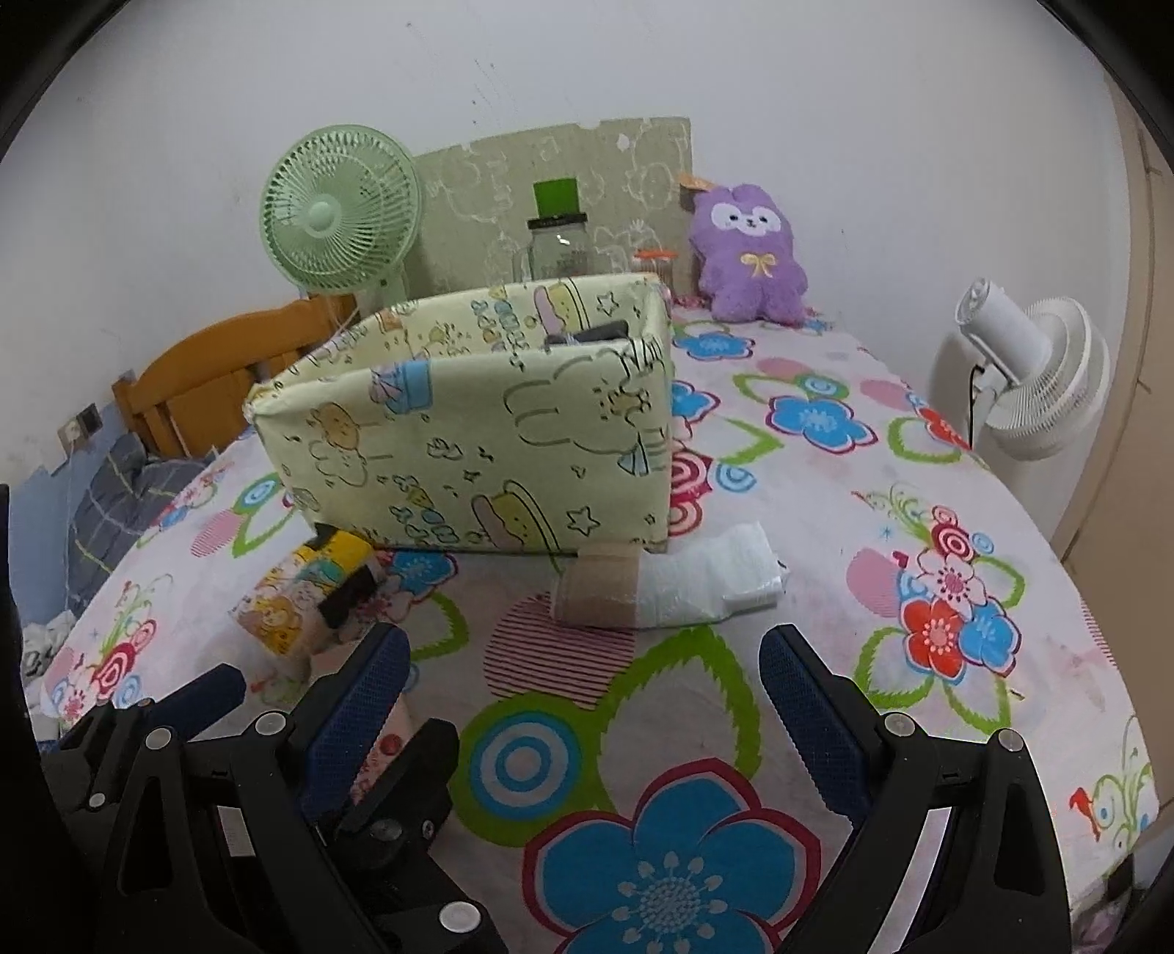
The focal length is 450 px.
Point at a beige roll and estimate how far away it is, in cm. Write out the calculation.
Position in the image: (595, 595)
Edge pixels: (557, 586), (637, 588)
Span in the image = √((637 - 557)² + (588 - 586)²) = 80 px
True span ≈ 3.0 cm
Distance from the camera = focal length · true span / span in the image = 450 · 3.0 / 80 = 16.9 cm
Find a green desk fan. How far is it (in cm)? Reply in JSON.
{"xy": [338, 212], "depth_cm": 36.0}
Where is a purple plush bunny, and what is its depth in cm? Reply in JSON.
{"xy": [749, 256], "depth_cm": 44.4}
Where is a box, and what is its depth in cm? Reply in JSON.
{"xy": [478, 439], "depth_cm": 16.9}
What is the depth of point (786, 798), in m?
0.106
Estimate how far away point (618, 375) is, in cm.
14.4
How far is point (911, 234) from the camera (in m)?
0.471
